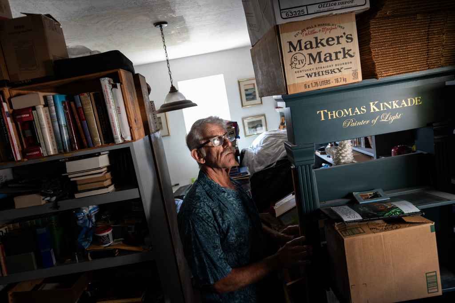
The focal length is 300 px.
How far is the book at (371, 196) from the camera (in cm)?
126.4
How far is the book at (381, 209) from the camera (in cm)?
114.9
